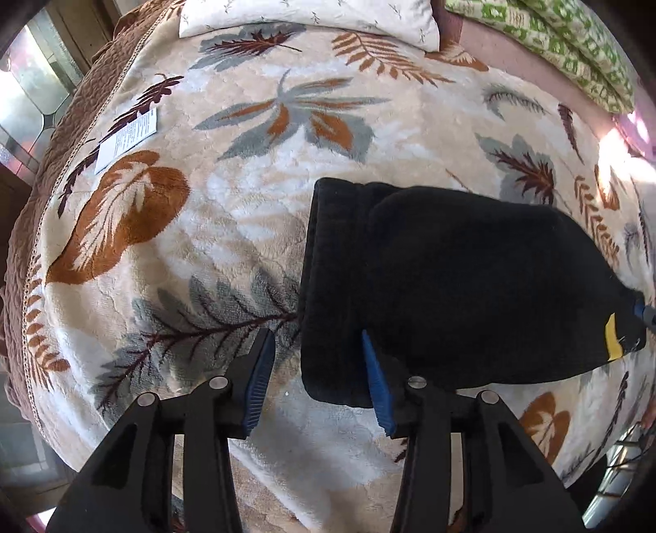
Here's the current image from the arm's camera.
Find a white paper card. Give the pixel, then the depth in m. Format: JSON
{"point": [126, 139], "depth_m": 0.181}
Point to the black pants. Format: JSON
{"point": [451, 279]}
Point to the leaf-patterned blanket, then give the depth in m. Format: JSON
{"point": [245, 184], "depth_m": 0.162}
